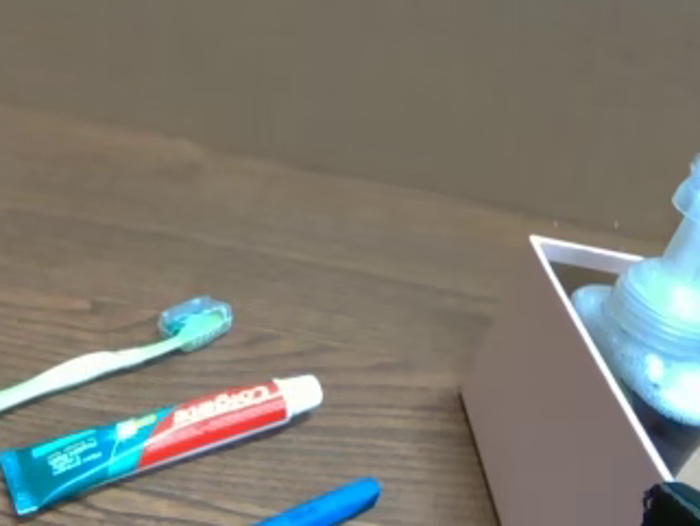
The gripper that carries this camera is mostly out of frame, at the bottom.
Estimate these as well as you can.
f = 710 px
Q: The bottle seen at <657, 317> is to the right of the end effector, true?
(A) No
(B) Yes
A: (B) Yes
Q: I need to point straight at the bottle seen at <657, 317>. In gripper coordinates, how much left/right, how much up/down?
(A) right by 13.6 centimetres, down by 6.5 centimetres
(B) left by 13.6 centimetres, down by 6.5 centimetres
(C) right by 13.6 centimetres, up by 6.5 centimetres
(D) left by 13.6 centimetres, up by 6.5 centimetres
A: (A) right by 13.6 centimetres, down by 6.5 centimetres
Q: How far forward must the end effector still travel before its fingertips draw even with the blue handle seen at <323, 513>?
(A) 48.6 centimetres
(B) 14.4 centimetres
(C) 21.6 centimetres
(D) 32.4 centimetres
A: (B) 14.4 centimetres
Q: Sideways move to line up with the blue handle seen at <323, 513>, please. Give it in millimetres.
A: right by 11 millimetres
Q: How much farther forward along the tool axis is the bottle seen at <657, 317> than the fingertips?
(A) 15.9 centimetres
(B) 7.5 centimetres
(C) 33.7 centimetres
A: (A) 15.9 centimetres
